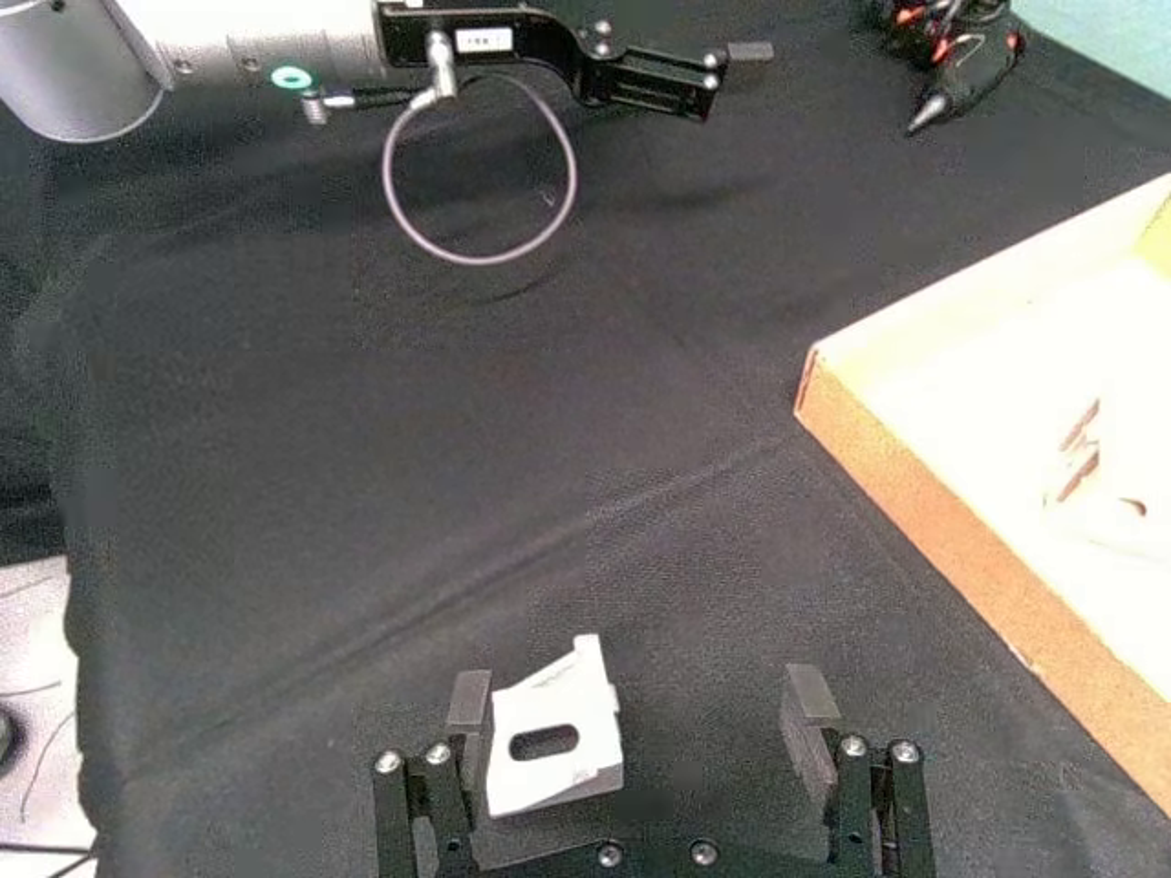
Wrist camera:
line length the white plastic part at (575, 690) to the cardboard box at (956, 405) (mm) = 193
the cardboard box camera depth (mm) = 290
